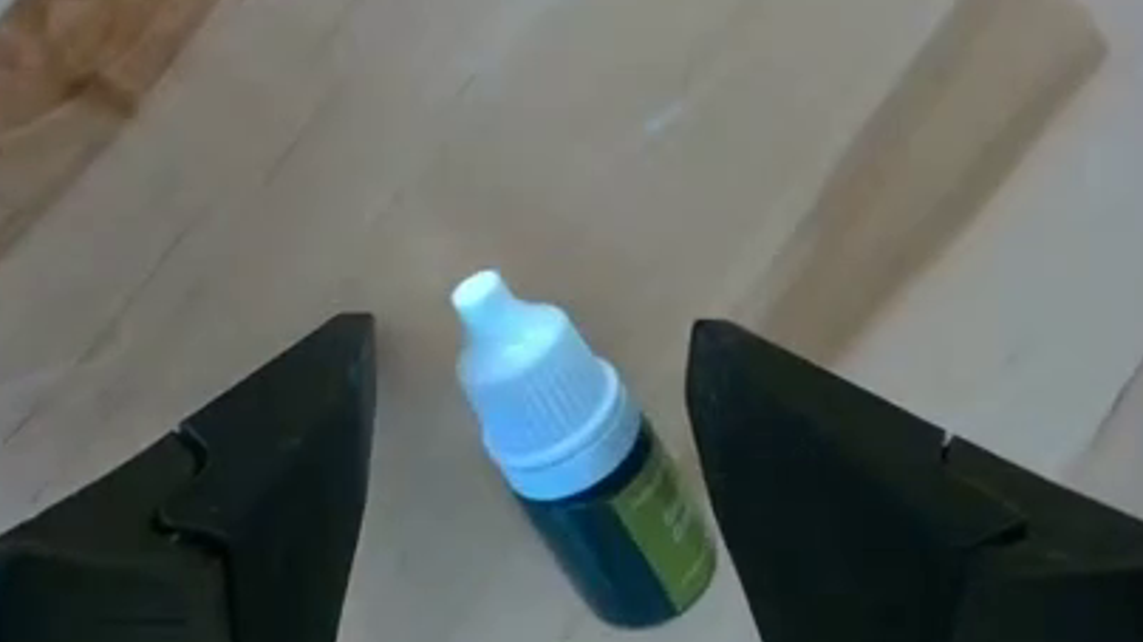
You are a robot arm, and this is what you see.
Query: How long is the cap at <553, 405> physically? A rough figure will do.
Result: 0.03 meters
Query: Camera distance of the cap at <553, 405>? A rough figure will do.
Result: 0.10 meters
